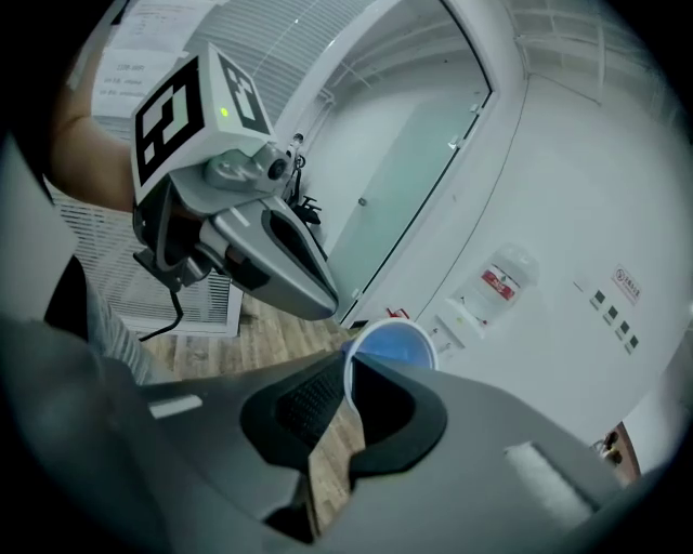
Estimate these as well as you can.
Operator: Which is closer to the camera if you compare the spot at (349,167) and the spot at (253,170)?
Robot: the spot at (253,170)
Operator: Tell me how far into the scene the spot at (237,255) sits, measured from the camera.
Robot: 0.08 m
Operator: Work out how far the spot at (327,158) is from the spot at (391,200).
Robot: 2.08 m
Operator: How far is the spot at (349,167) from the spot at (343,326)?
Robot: 2.09 m
